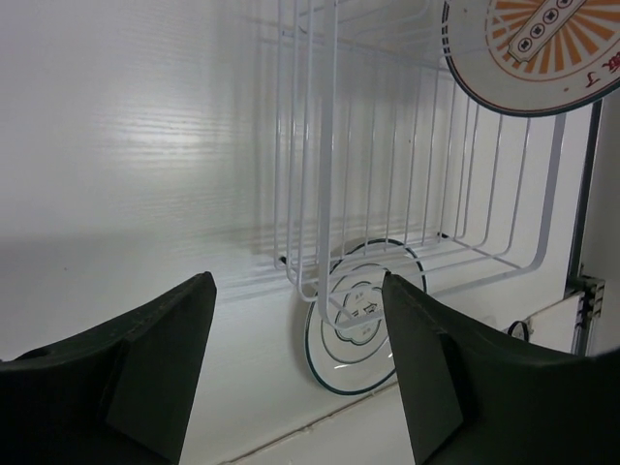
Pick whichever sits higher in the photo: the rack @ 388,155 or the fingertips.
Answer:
The rack @ 388,155.
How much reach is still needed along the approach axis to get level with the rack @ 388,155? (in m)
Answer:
0.247 m.
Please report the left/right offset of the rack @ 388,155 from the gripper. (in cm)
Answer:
9.1 cm to the right.
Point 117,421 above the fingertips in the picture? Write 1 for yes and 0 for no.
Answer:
0.
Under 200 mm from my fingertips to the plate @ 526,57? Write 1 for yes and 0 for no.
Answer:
0
